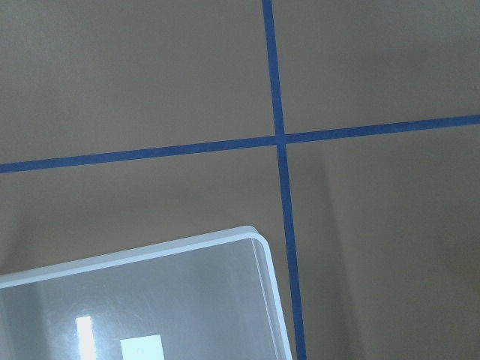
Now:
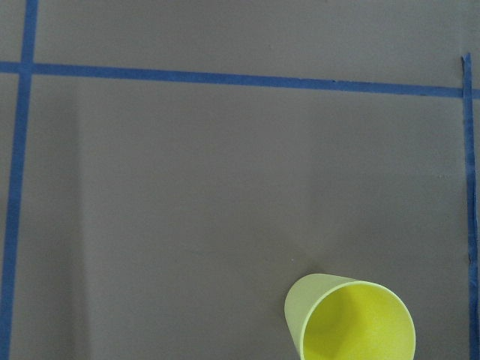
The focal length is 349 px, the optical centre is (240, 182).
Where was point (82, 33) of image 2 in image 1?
[318, 103]
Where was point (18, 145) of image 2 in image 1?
[285, 201]
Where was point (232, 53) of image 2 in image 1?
[444, 98]
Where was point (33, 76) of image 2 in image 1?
[286, 145]
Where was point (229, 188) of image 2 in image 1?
[455, 214]
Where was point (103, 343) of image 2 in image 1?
[371, 343]
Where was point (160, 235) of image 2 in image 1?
[403, 257]
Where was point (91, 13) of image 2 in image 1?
[322, 85]
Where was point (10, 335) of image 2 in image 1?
[303, 342]
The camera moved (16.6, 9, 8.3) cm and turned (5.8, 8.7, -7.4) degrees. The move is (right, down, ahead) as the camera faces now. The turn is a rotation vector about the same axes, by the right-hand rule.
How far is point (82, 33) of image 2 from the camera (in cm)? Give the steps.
In image 1: (318, 103)
Lens distortion: small
Corrected for the turn = (318, 103) rotated by (-5.8, -8.7, 7.4) degrees = (270, 148)
Parallax in x = 270 - 82 = 188 px
Pixels from centre = 270 - 240 = 30 px
Depth = (focal length × move right - pixels from centre × move ahead) / parallax = (349 × 16.6 - 30 × 8.3) / 188 = (5793.4 - 249) / 188 = 5544.4 / 188 = 29.5 cm
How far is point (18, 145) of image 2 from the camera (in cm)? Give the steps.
In image 1: (285, 201)
Lens distortion: small
Corrected for the turn = (285, 201) rotated by (-5.8, -8.7, 7.4) degrees = (227, 239)
Parallax in x = 227 - 18 = 209 px
Pixels from centre = 227 - 240 = -13 px
Depth = (focal length × move right - pixels from centre × move ahead) / parallax = (349 × 16.6 - (-13) × 8.3) / 209 = (5793.4 - (-107.9)) / 209 = 5901.3 / 209 = 28.2 cm
